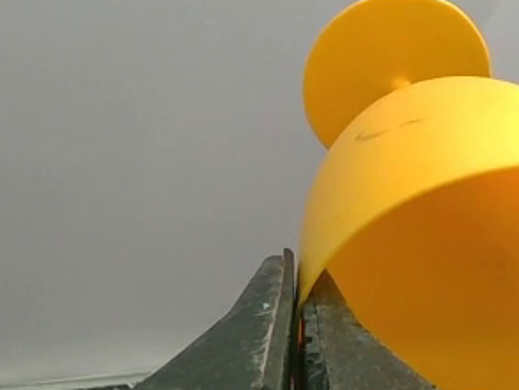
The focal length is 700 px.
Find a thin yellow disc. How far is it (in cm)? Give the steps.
Position in the image: (392, 39)
Edges: (303, 91), (469, 18)
Size in the image = √((469 − 303)² + (91 − 18)²) = 181 px
Real size ≈ 6.8 cm
Depth = focal length × real size / size in the image = 700 × 6.8 / 181 = 26.3 cm
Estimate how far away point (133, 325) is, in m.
0.867
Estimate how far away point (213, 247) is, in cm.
88.3
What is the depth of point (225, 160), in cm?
81.8
